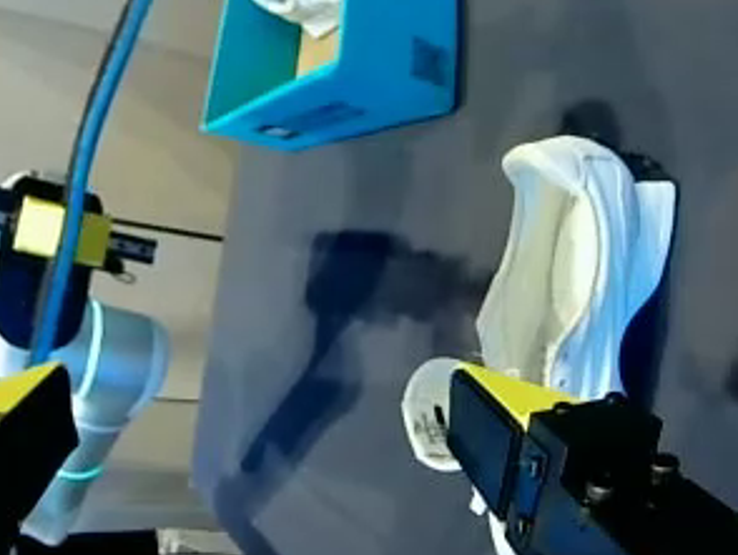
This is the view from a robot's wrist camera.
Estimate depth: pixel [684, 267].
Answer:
About 12.2in.
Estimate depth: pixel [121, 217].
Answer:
About 60.1in.
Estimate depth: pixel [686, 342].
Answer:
About 11.9in.
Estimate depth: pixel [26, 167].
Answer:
About 53.4in.
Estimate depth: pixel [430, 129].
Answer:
About 20.8in.
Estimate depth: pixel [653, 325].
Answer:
About 12.8in.
